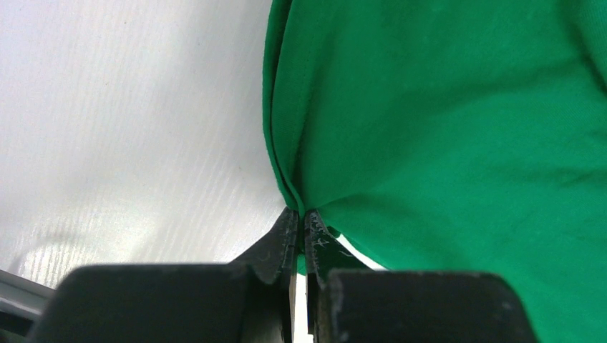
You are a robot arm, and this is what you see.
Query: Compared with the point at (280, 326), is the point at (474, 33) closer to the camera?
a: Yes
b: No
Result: b: No
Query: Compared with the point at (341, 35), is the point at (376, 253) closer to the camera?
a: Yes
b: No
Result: b: No
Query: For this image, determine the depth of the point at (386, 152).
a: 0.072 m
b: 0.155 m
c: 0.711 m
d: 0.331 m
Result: b: 0.155 m
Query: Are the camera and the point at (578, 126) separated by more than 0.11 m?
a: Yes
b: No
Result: a: Yes
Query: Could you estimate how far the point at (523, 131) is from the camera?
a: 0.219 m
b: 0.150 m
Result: b: 0.150 m
